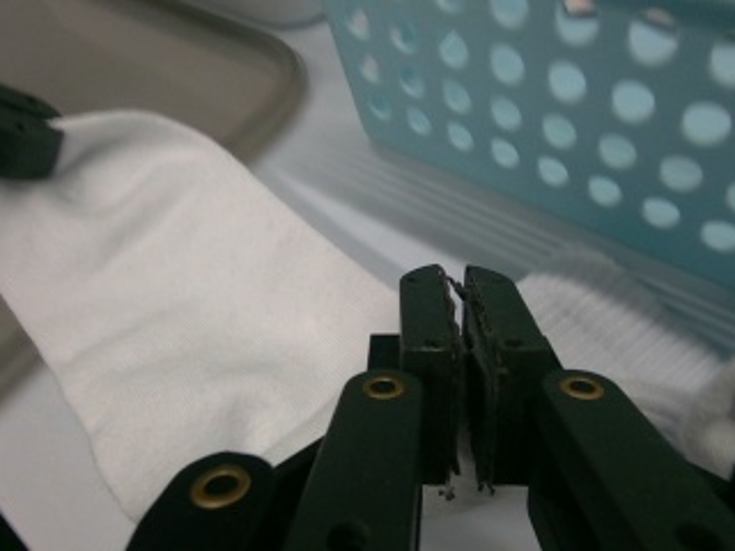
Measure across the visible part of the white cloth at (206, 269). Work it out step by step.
Actual size ≈ 8.2 cm
Edge pixels: (46, 360), (298, 218)
Size in the image = √((298 − 46)² + (360 − 218)²) = 289 px
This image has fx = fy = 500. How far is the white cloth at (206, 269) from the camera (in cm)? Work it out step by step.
Distance = focal length × actual size / size in the image = 500 × 8.2 / 289 = 14.2 cm
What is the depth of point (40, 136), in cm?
16.2
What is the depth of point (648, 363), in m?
0.110
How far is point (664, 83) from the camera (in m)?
0.098
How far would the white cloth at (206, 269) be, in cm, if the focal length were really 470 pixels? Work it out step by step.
Distance = focal length × actual size / size in the image = 470 × 8.2 / 289 = 13.3 cm
